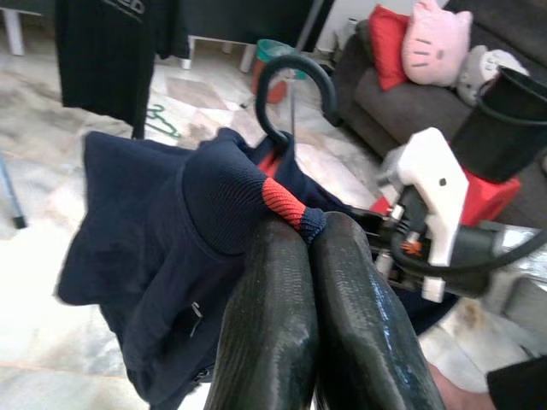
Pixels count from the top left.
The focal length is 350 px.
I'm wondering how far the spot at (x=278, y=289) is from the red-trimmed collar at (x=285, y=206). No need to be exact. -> 3 centimeters
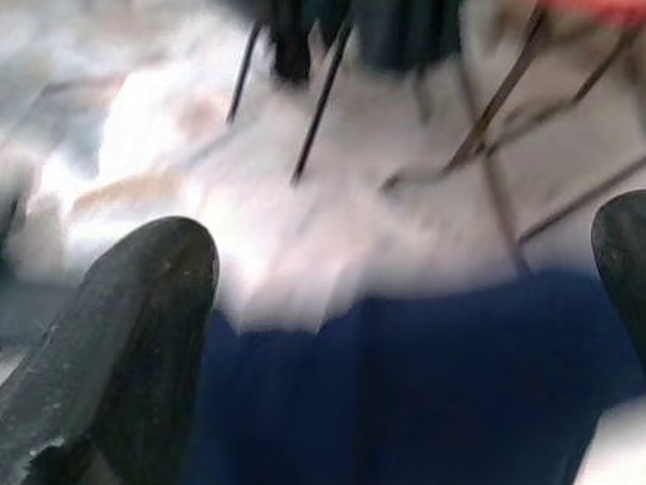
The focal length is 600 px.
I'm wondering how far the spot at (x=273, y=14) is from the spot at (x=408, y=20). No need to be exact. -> 33 centimeters
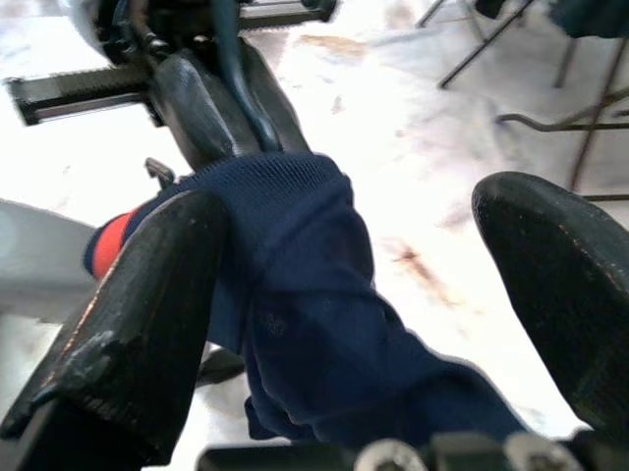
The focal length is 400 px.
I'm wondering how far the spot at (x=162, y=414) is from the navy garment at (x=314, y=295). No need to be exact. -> 6 centimeters
